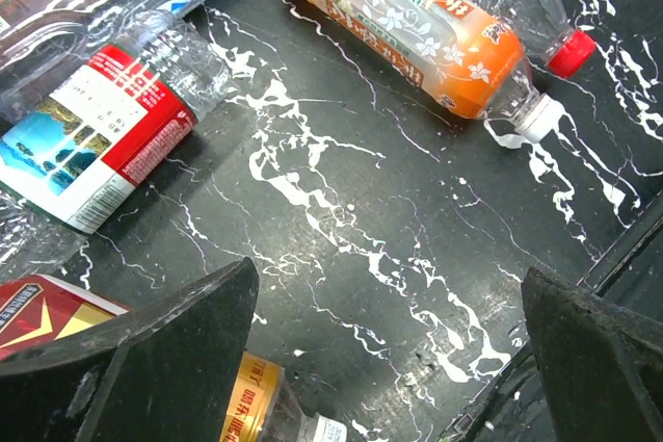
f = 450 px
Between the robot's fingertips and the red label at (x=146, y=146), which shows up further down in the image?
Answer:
the robot's fingertips
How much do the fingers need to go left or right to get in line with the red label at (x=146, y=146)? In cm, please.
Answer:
13.5 centimeters to the left
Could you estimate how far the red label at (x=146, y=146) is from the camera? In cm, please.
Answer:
24.6 centimeters
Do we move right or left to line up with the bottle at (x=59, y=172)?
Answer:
left
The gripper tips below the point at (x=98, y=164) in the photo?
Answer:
yes
